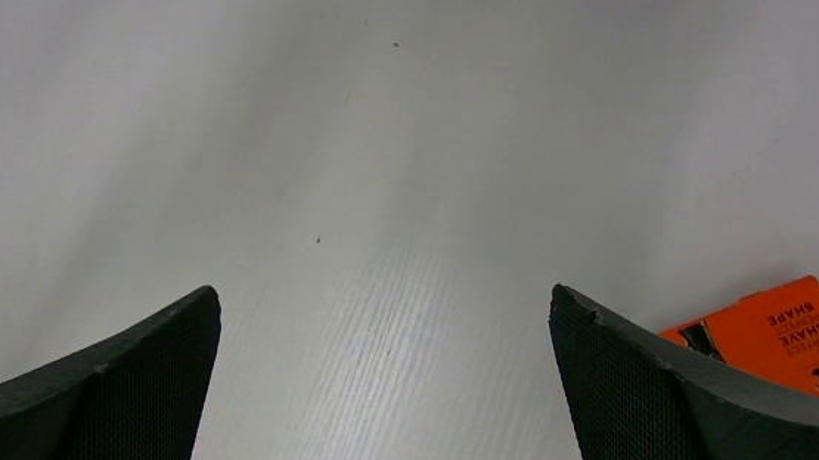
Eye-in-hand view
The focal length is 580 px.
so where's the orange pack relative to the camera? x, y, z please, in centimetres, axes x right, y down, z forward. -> (17.7, 5.1, 25.6)
